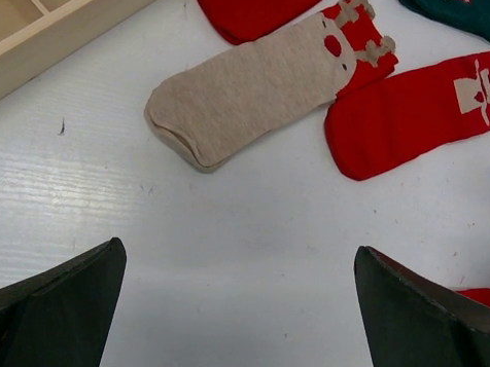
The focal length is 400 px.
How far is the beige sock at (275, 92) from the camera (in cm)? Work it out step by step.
Actual span ≈ 7.6 cm
Opposite edges: (247, 43), (292, 120)
Span in the image = √((292 − 247)² + (120 − 43)²) = 89 px
Depth = focal length × actual span ÷ span in the image = 400 × 7.6 ÷ 89 = 34.2 cm
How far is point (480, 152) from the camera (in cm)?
43.5
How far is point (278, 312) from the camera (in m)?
0.341
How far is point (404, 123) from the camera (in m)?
0.388
